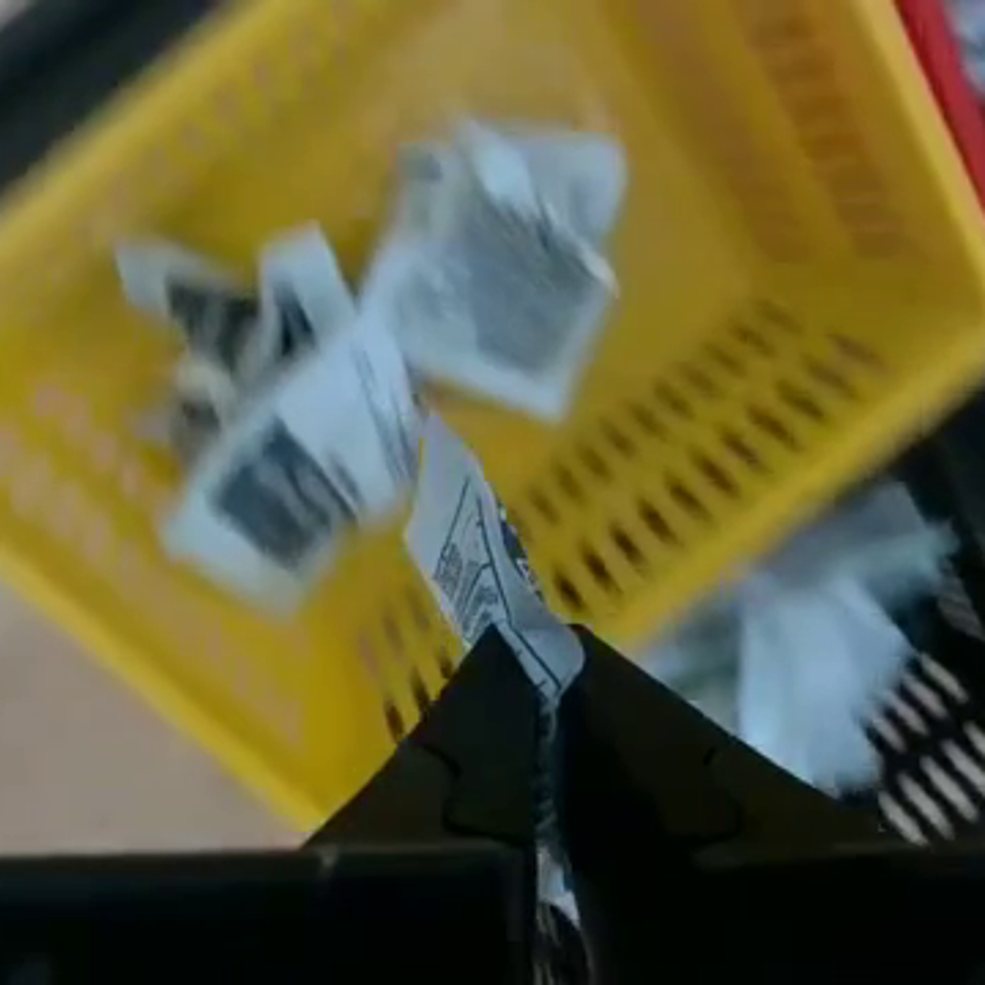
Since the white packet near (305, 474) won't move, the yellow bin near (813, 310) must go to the left in the image to meet it.
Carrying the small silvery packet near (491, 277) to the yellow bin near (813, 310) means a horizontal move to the right in the frame.
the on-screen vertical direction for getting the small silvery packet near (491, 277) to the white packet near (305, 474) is down
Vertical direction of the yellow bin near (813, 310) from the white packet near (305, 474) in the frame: up
